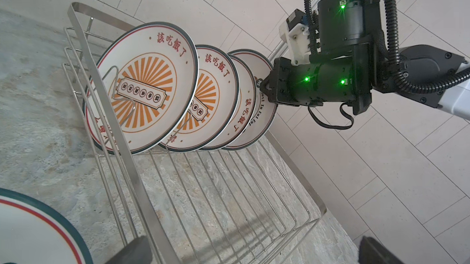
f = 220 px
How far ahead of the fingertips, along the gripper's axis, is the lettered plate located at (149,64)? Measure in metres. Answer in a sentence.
Along the tool axis, the lettered plate located at (149,64) sits beyond the tool tip by 0.255 m.

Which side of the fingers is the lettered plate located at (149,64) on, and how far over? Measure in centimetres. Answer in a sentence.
In the left-right direction, the lettered plate located at (149,64) is displaced from the claw by 14.5 cm to the left.

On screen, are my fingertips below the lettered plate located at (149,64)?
Yes.

